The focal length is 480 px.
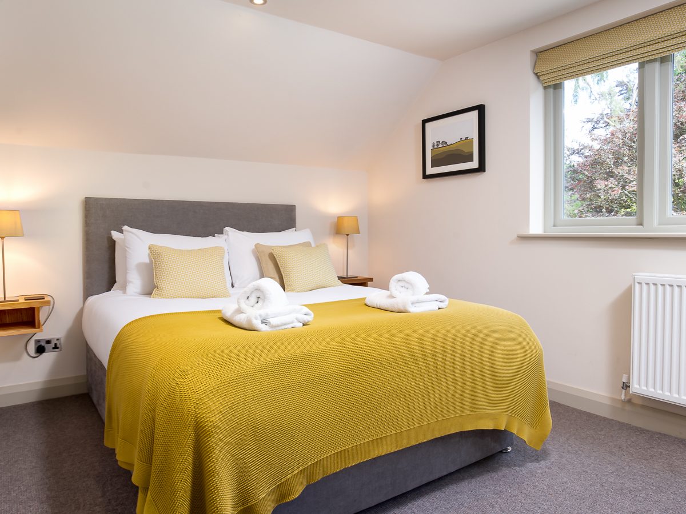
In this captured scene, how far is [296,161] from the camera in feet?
13.5

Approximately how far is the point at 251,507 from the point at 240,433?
0.22 metres

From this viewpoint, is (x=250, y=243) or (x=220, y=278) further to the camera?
(x=250, y=243)

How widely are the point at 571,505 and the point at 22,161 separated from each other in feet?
11.6

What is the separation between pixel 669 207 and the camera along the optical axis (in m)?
2.61

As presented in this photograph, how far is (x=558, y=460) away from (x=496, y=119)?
7.22 ft

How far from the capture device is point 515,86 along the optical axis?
10.4ft

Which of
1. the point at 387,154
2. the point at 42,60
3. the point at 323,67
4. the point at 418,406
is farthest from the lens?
the point at 387,154

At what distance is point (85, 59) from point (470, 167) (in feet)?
8.42

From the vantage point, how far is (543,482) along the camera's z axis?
2018 millimetres

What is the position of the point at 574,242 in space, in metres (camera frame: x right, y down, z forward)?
(1.41, -0.09, 2.91)

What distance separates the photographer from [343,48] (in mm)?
3267

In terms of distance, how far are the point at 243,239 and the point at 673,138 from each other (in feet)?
8.81

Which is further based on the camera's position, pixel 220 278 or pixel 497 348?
pixel 220 278

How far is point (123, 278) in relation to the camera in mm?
3088

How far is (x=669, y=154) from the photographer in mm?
2589

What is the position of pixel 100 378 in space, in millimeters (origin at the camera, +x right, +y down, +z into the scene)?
(-1298, 649, 2538)

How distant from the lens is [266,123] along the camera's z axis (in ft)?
11.9

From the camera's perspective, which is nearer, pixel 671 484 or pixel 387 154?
pixel 671 484

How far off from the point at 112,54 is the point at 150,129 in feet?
2.01

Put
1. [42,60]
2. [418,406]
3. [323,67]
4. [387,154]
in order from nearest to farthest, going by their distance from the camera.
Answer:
[418,406], [42,60], [323,67], [387,154]

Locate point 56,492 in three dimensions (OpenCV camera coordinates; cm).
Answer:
(-118, 97, 195)

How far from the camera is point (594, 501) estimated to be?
6.19 ft
